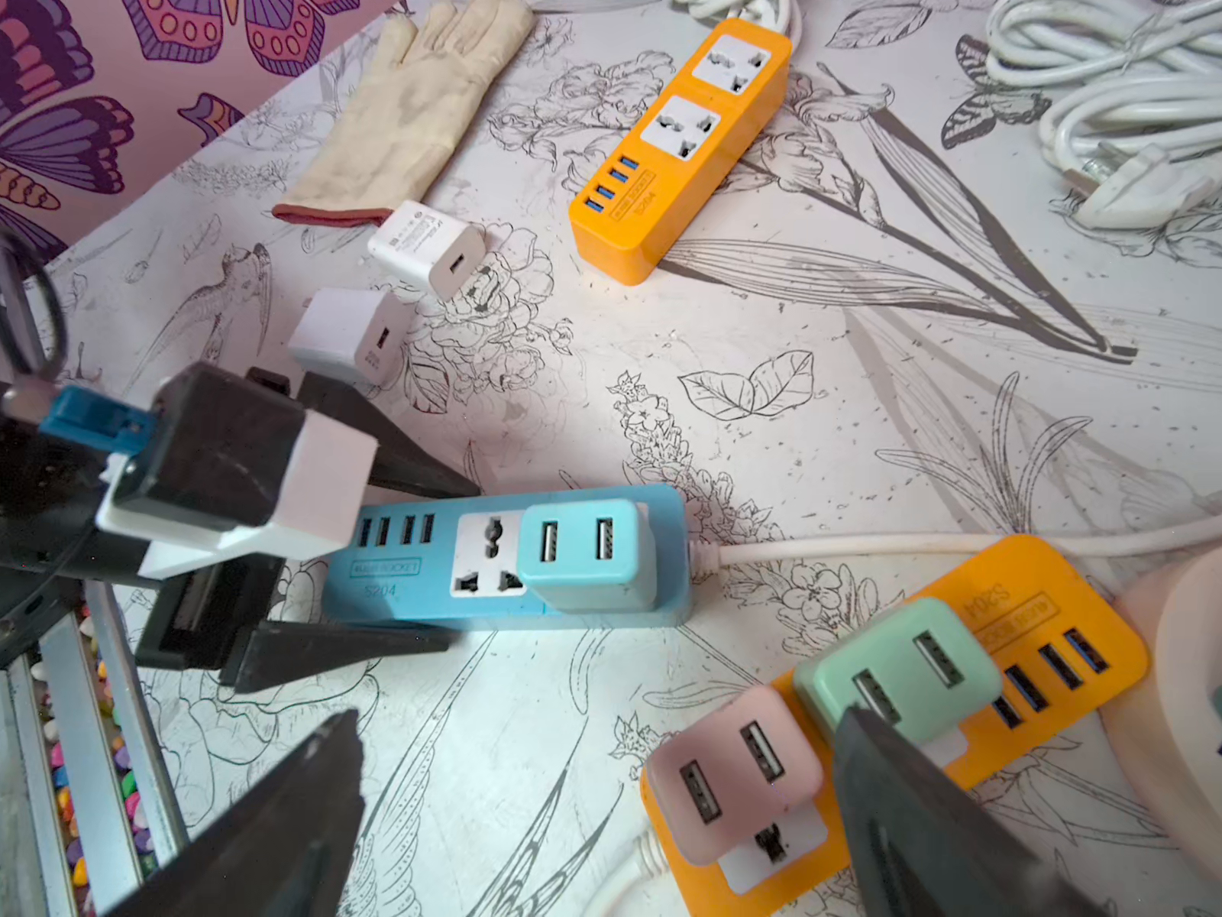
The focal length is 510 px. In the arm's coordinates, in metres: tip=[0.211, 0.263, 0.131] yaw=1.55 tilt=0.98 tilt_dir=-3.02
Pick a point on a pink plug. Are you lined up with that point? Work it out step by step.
Pink plug: at (734, 770)
Where the gripper would land if lowered vertically: (637, 748)
Offset right in the picture ≈ 0.024 m
Offset up in the picture ≈ -0.004 m
Picture right, in the arm's axes = (cos(yaw), sin(yaw)) = (cos(1.55), sin(1.55)) = (0.021, 1.000)
Picture up, in the arm's axes = (-sin(yaw), cos(yaw)) = (-1.000, 0.021)
Move = offset right · picture right + offset up · picture up = 0.024 · (0.021, 1.000) + (-0.004) · (-1.000, 0.021) = (0.005, 0.024) m
New position = tip + move = (0.211, 0.263) + (0.005, 0.024) = (0.216, 0.287) m
Distance to move = √(0.005² + 0.024²) = 0.025 m
Lined up (within 0.02 m)? 0.025 ≥ 0.02, so no
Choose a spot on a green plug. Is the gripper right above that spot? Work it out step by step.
Green plug: at (902, 675)
Where the gripper would land if lowered vertically: (637, 748)
Offset right in the picture ≈ 0.068 m
Offset up in the picture ≈ 0.016 m
Picture right, in the arm's axes = (cos(yaw), sin(yaw)) = (cos(1.55), sin(1.55)) = (0.021, 1.000)
Picture up, in the arm's axes = (-sin(yaw), cos(yaw)) = (-1.000, 0.021)
Move = offset right · picture right + offset up · picture up = 0.068 · (0.021, 1.000) + 0.016 · (-1.000, 0.021) = (-0.015, 0.068) m
New position = tip + move = (0.211, 0.263) + (-0.015, 0.068) = (0.196, 0.331) m
Distance to move = √((-0.015)² + 0.068²) = 0.070 m
Lined up (within 0.02 m)? 0.070 ≥ 0.02, so no
